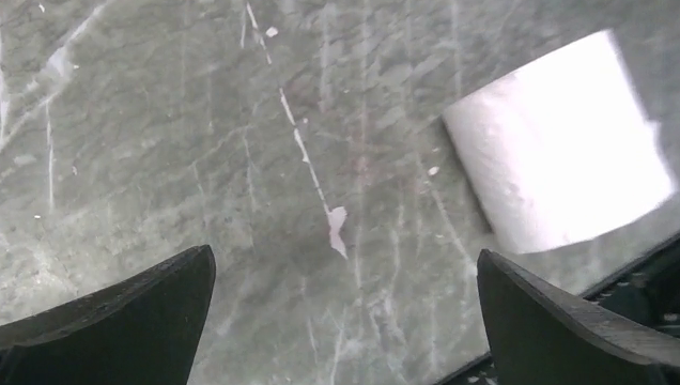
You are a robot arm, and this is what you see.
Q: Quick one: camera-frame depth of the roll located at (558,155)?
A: Approx. 0.243m.
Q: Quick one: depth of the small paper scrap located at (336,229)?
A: Approx. 0.297m.
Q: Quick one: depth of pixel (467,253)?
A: Approx. 0.327m.
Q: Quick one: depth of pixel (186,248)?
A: Approx. 0.266m.
